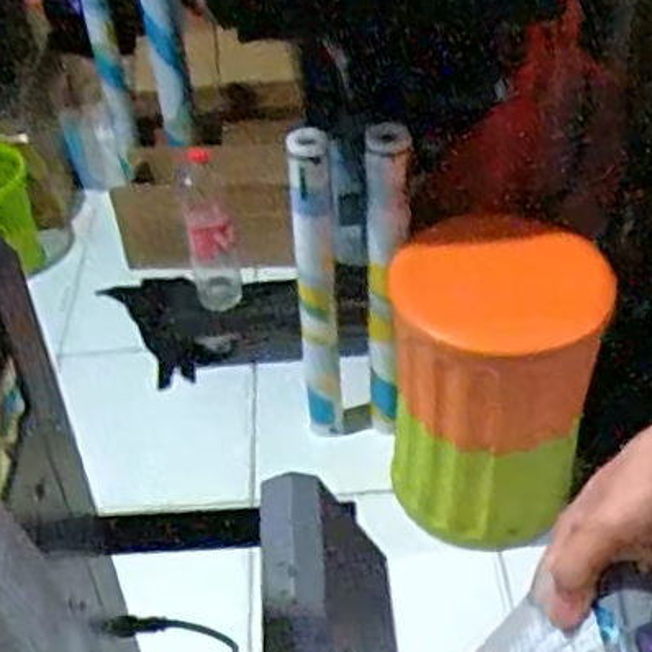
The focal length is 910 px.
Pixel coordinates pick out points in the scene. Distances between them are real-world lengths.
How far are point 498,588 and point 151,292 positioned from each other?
86.9 cm

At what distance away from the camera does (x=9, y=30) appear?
1.910 meters

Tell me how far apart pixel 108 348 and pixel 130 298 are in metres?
0.139

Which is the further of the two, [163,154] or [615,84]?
[163,154]

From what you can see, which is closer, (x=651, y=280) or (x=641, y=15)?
(x=641, y=15)

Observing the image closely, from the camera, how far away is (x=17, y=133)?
1.698 metres

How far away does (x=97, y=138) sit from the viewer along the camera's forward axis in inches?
67.93

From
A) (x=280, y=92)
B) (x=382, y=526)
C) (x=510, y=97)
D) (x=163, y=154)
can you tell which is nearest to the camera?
(x=510, y=97)

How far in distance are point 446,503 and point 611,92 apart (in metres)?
0.637

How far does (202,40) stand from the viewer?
1.759m

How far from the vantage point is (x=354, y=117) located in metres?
1.250

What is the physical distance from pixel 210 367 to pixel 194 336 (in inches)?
2.56

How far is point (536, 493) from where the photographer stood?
4.541 feet

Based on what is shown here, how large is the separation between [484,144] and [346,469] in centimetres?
61.2

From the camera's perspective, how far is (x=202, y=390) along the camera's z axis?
1688 millimetres

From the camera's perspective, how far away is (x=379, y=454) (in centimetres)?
158.0

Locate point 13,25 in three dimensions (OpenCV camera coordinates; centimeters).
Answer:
(-64.8, -62.5, 190.0)

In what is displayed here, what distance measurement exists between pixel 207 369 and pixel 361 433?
32.4 cm

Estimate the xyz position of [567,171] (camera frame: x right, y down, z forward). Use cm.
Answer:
(35.3, -22.6, 132.5)

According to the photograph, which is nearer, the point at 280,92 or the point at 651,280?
the point at 651,280

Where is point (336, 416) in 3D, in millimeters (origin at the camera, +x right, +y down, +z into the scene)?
(18, 154, 1548)

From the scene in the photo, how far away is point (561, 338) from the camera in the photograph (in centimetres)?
119.8

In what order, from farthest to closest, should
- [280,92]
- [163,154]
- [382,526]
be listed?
[280,92] > [163,154] > [382,526]
